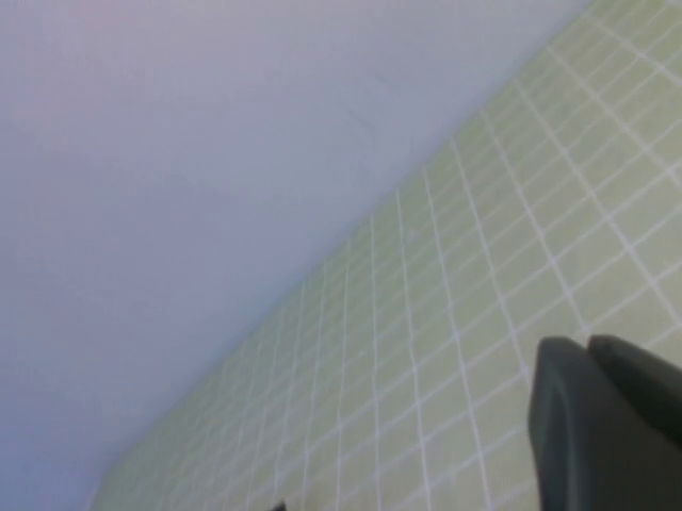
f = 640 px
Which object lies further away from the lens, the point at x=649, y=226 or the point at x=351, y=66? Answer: The point at x=351, y=66
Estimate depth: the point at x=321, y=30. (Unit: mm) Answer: About 685 mm
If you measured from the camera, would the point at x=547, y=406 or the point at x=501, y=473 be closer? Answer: The point at x=547, y=406
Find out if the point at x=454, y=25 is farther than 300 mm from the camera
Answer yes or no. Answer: Yes
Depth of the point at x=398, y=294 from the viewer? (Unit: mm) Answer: About 697 mm
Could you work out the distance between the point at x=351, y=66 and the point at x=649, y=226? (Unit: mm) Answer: About 376 mm
